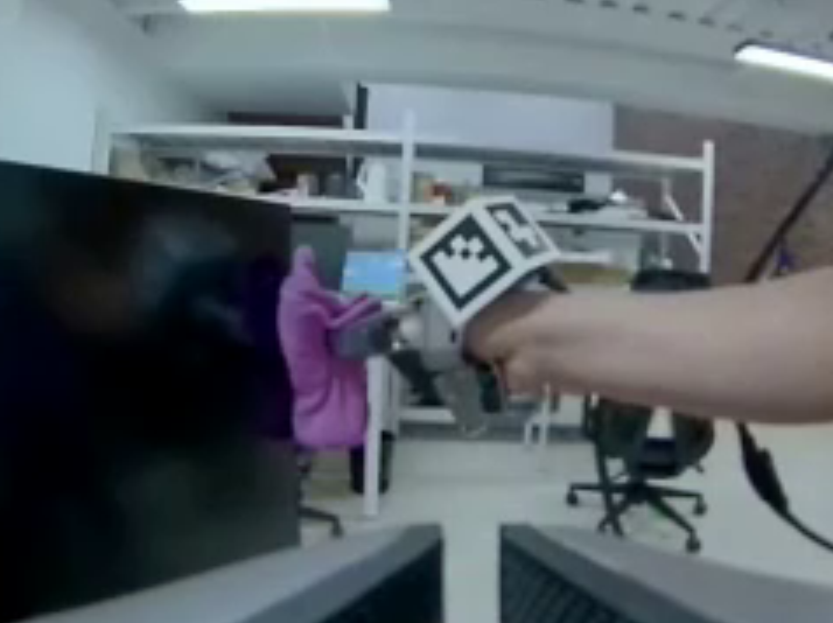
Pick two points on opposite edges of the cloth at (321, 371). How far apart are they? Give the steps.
Physical size ~ 13.2 cm
Edge pixels: (313, 450), (330, 293)
Size in the image = sqrt((330 - 313)**2 + (450 - 293)**2) = 158 px
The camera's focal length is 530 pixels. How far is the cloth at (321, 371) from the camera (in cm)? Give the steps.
Distance from the camera = focal length * physical size / size in the image = 530 * 13.2 / 158 = 44.3 cm
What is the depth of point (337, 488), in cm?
215.0
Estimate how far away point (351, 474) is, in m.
2.17
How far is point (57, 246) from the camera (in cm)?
23.8
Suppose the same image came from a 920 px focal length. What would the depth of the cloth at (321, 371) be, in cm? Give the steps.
Distance from the camera = focal length * physical size / size in the image = 920 * 13.2 / 158 = 76.9 cm
